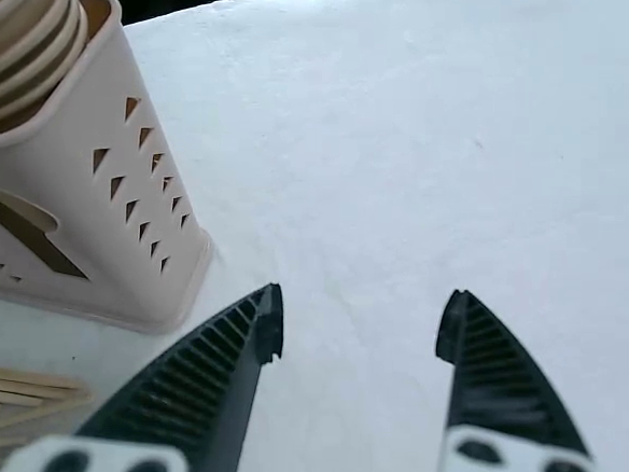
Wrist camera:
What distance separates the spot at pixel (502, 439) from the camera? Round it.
8 cm

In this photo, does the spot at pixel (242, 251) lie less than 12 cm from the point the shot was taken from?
no

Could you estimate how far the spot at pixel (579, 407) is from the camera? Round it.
25 cm

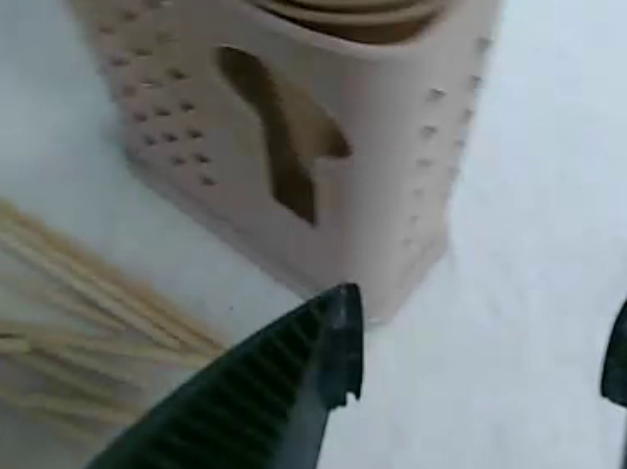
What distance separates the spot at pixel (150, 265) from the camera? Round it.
33 cm

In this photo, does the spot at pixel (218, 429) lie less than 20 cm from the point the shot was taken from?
yes

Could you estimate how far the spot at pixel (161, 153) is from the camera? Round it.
30 cm

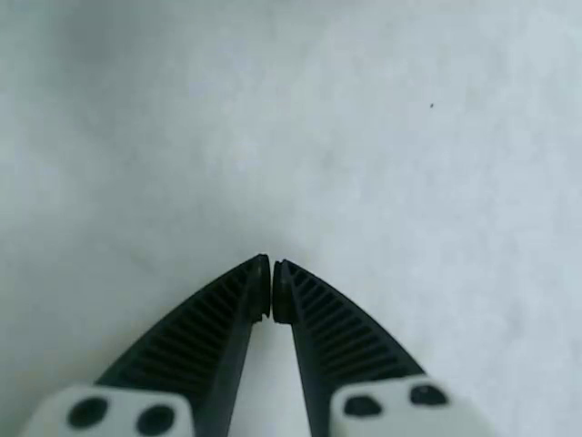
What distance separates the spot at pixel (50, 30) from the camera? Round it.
16 cm

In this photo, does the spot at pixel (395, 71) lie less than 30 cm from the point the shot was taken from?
yes

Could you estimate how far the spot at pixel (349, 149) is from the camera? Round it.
17 cm

